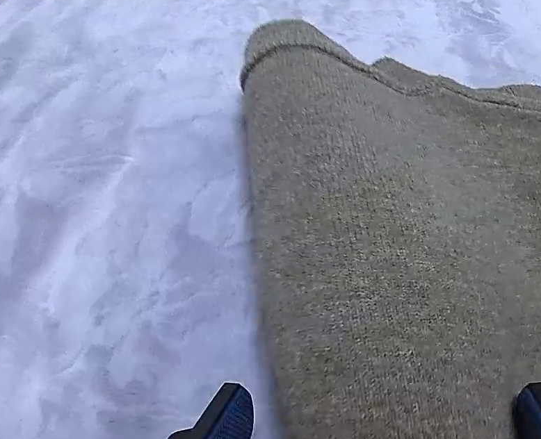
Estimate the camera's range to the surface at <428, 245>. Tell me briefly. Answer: The z-distance from the camera to the surface at <428, 245> is 0.135 m.
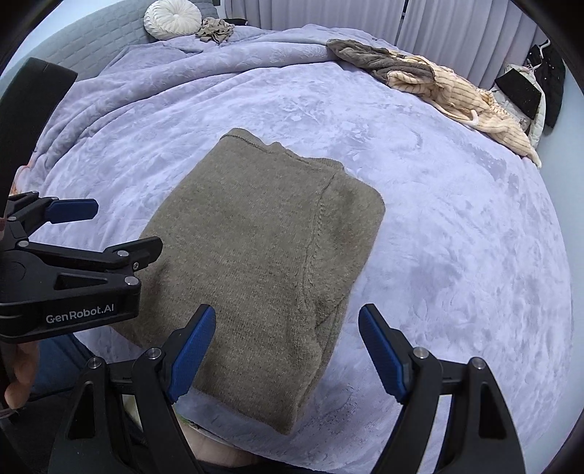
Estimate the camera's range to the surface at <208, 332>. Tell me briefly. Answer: The z-distance from the camera to the surface at <208, 332> is 0.103 m.
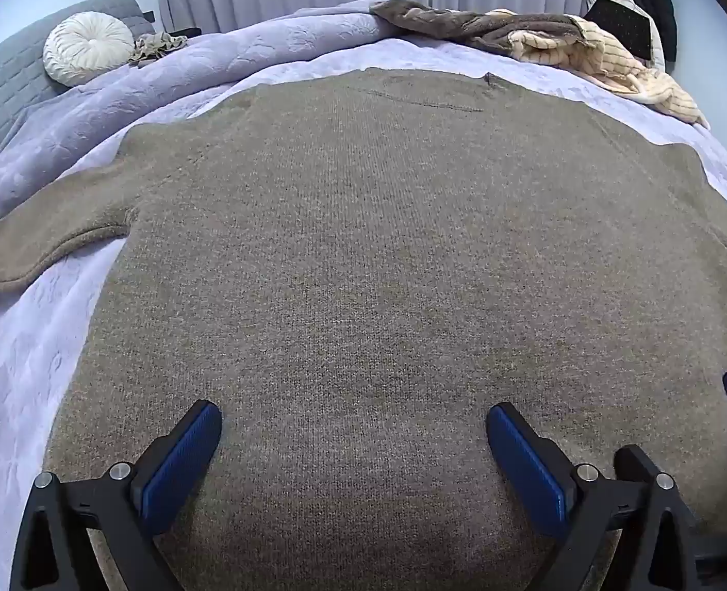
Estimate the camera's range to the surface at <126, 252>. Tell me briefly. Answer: The z-distance from the camera to the surface at <126, 252> is 0.127 m.
